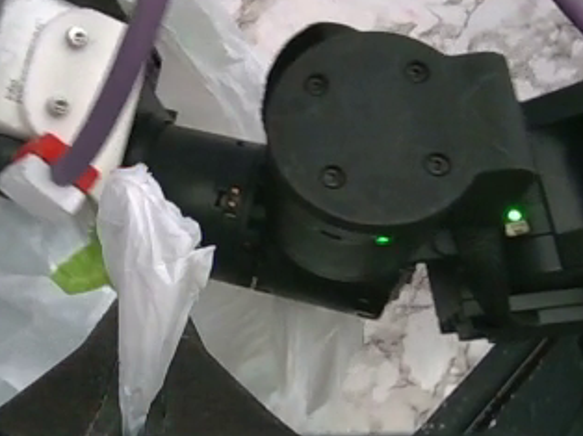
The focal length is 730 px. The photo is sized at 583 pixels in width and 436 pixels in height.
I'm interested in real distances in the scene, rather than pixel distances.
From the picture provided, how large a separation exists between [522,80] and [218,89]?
1.214 ft

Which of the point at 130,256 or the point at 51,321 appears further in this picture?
the point at 51,321

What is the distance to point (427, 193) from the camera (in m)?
0.19

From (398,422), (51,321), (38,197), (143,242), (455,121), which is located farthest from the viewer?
(398,422)

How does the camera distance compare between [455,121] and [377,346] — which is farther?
[377,346]

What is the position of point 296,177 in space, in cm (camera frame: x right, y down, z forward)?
(0.1, -1.1, 19.1)

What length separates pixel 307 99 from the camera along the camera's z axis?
0.650ft

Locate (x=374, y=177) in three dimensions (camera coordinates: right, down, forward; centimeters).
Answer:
(2.1, -1.0, 19.2)

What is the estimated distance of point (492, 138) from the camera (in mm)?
197

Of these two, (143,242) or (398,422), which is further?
(398,422)

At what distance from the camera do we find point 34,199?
17.5 cm

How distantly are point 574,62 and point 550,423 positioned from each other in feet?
1.01

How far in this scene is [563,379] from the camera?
516 mm

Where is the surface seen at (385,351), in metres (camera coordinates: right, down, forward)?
(0.056, 0.082, 0.460)

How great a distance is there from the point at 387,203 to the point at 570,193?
3.92 inches

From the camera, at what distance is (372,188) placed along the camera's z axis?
7.52 inches

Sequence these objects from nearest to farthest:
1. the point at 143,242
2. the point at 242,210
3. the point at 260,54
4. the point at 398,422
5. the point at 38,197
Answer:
the point at 143,242, the point at 38,197, the point at 242,210, the point at 398,422, the point at 260,54

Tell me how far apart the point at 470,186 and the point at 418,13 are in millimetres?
407

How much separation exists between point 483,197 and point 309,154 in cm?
5.4

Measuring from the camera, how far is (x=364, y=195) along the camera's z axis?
190 millimetres

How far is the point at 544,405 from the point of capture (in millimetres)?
502

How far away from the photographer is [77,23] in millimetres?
190

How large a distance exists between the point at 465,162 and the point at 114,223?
124mm
